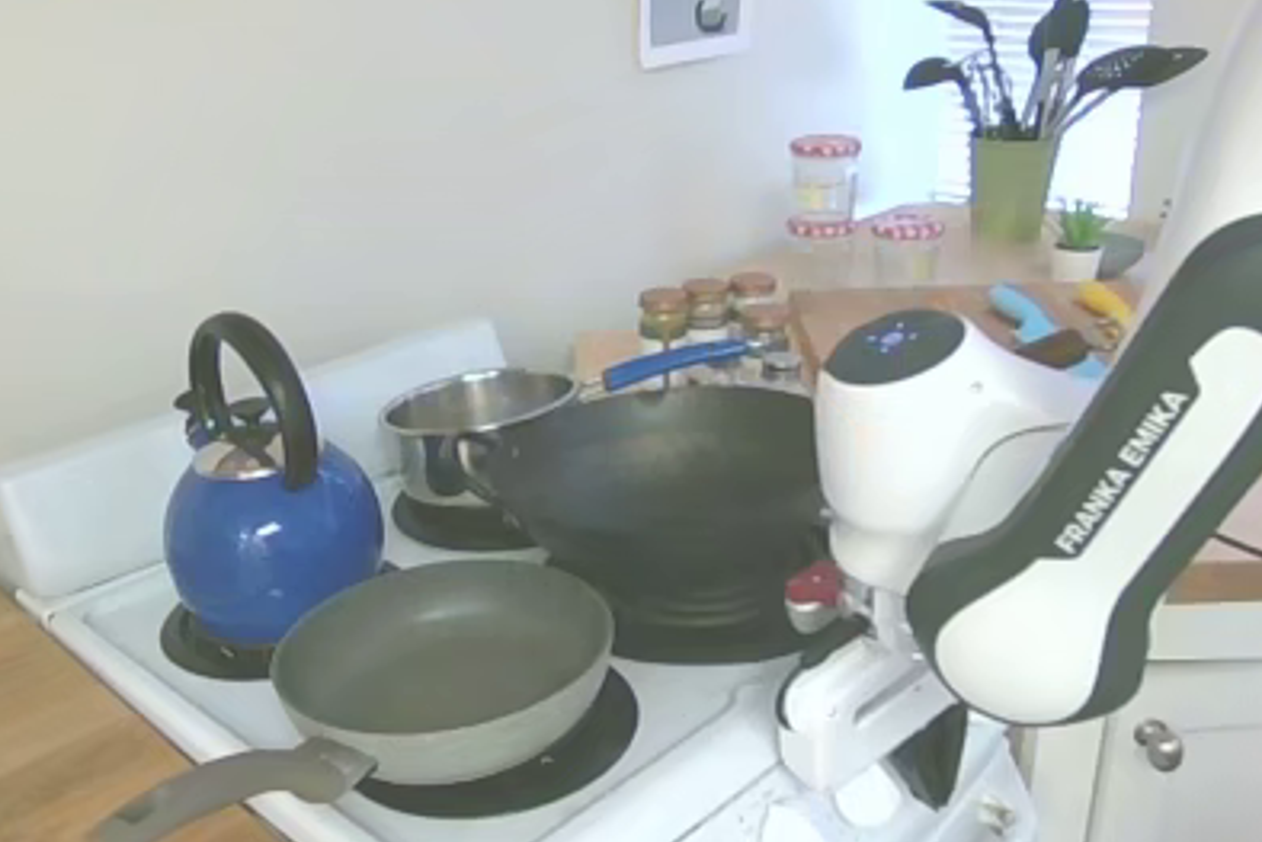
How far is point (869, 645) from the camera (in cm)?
68.9
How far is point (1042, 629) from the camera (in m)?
0.506
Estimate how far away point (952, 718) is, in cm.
75.2
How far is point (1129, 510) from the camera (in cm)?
46.9
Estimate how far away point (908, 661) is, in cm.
69.3
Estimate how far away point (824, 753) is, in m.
0.685
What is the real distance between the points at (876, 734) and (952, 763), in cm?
10.2
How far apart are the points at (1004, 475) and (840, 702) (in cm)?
17.2
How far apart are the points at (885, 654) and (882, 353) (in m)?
0.180
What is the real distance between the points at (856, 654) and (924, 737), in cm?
10.1
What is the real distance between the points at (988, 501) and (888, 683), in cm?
17.7
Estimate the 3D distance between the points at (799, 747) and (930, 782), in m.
0.131
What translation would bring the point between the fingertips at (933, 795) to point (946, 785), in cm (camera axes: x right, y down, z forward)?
0.2, -1.1, -1.9
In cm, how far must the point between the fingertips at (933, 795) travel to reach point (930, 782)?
3.7
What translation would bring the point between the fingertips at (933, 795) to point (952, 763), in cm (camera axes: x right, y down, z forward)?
0.3, -2.7, -2.5
